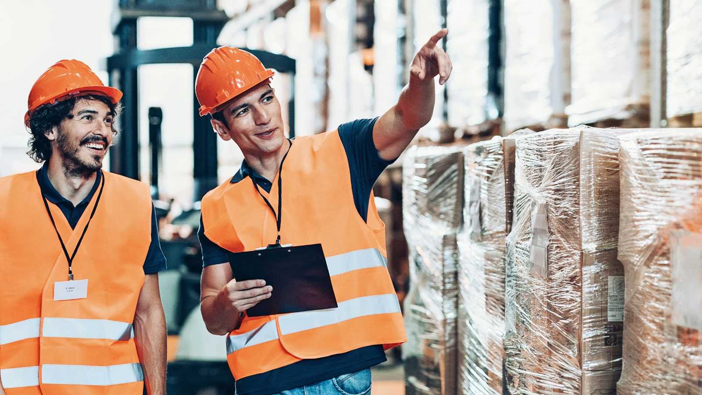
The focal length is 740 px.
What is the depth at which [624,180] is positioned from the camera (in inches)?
75.1

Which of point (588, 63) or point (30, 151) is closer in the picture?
point (30, 151)

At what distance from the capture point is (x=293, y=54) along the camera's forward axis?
13.3 meters

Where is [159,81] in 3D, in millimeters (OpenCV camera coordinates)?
(-1755, -1060, 6797)

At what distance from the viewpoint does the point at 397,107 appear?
223 cm

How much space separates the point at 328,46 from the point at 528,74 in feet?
21.5

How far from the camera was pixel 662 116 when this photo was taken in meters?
3.87

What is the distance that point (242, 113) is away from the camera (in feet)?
7.91

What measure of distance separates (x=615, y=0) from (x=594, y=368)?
9.56 feet

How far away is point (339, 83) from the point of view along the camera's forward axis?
11375 mm

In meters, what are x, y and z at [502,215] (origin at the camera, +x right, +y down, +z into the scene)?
(0.55, 0.06, 2.69)

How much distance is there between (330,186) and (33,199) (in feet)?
3.33

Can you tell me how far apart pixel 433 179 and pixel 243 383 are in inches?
63.3

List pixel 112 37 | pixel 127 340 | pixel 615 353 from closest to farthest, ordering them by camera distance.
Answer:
pixel 615 353 → pixel 127 340 → pixel 112 37

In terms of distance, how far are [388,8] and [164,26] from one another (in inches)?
126

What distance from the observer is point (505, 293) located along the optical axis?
8.79 feet

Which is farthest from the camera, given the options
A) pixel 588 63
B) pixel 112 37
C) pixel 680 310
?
pixel 112 37

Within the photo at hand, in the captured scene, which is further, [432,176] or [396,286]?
[396,286]

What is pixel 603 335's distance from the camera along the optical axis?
208 cm

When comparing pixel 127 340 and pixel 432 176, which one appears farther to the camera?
pixel 432 176

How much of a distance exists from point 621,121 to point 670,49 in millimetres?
833

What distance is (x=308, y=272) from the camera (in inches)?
87.3

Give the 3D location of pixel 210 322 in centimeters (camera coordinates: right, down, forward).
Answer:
(-45, 40, 239)
